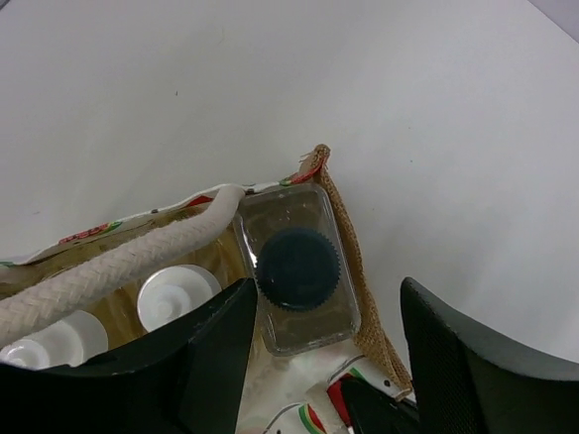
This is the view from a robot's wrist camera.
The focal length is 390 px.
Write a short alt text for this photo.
Black gripper fingers reach toward a rope-handled bag holding containers on a pale surface.
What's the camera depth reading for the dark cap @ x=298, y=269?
152 mm.
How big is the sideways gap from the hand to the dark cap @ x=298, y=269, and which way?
10 mm to the left.
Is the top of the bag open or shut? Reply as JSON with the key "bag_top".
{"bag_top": "open"}
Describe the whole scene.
A brown bag with a thick white rope handle sits on a plain, pale surface, seen from above. Inside are a clear container with a round dark top, some items with white caps, and white items with red and green markings. Two black gripper fingers reach in from the bottom of the view.
